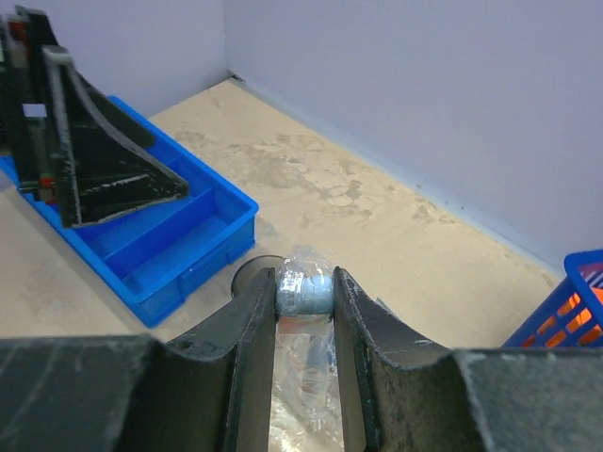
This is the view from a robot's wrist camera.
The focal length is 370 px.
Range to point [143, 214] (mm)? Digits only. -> 562
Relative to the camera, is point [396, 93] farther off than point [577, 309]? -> yes
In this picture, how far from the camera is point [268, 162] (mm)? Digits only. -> 670
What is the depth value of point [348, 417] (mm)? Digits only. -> 92
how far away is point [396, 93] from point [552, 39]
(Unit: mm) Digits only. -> 231
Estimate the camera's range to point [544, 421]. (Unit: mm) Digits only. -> 30
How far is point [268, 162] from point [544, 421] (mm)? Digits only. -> 662
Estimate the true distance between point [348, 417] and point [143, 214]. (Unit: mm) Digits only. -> 543
